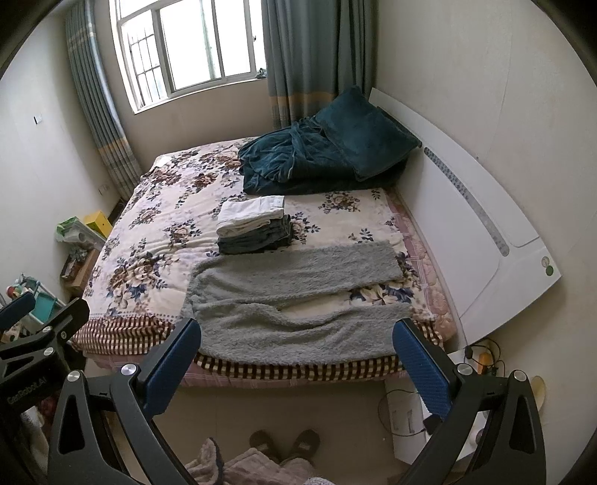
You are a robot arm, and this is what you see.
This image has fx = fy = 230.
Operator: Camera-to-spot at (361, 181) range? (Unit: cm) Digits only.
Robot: 119.6
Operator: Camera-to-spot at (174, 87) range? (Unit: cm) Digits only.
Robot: 152.9
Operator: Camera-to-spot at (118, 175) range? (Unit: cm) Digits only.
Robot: 185.1
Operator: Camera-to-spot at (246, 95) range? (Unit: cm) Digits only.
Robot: 162.0
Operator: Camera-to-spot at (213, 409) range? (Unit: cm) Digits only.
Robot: 92.9
